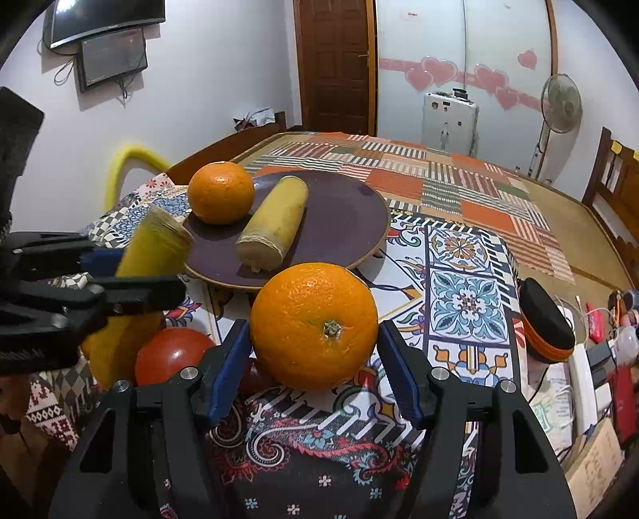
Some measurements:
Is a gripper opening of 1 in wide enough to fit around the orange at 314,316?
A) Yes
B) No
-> B) No
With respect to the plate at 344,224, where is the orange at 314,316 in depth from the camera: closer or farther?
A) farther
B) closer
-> B) closer
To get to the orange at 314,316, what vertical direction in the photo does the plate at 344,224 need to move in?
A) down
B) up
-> A) down
